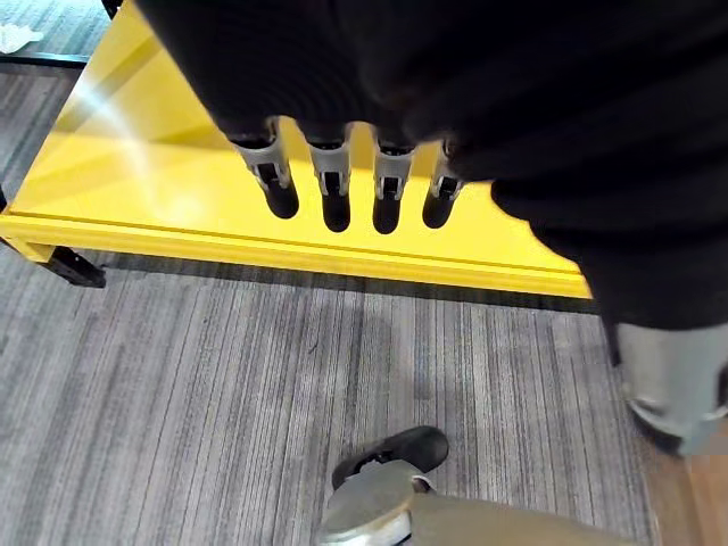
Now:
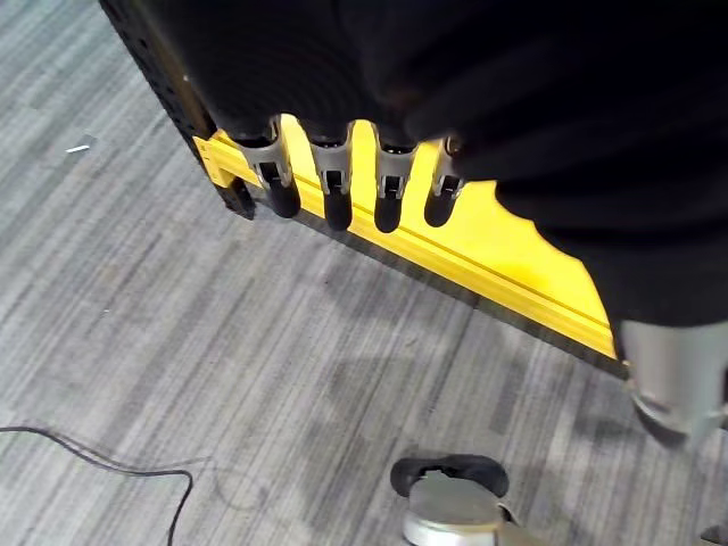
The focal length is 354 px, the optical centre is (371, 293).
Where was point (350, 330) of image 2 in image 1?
[247, 359]
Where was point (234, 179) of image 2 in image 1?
[56, 250]
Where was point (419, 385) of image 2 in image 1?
[332, 384]
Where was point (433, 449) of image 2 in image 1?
[368, 441]
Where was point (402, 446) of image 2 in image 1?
[336, 451]
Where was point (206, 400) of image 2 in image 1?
[109, 492]
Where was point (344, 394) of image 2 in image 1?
[259, 424]
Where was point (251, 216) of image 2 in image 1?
[102, 284]
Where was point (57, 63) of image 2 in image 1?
out of view
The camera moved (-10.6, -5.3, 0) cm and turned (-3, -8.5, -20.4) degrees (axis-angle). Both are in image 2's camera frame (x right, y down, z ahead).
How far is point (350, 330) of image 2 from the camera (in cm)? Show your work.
Same point in image 1: (247, 359)
Lens distortion: small
With the camera's turn undone = (247, 359) rotated by (3, 8.5, 20.4) degrees = (292, 302)
Parallax in x = 292 - 350 = -58 px
Pixels from centre = 292 - 371 = -79 px
Depth = (focal length * move right - pixels from centre * move ahead) / parallax = (354 * (-10.6) - (-79) * 0) / (-58) = (-3752.4 - 0) / (-58) = -3752.4 / (-58) = 64.7 cm
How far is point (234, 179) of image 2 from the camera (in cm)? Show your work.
Same point in image 1: (56, 250)
Lens distortion: small
With the camera's turn undone = (56, 250) rotated by (3, 8.5, 20.4) degrees = (168, 148)
Parallax in x = 168 - 234 = -66 px
Pixels from centre = 168 - 371 = -203 px
Depth = (focal length * move right - pixels from centre * move ahead) / parallax = (354 * (-10.6) - (-203) * 0) / (-66) = (-3752.4 - 0) / (-66) = -3752.4 / (-66) = 56.9 cm
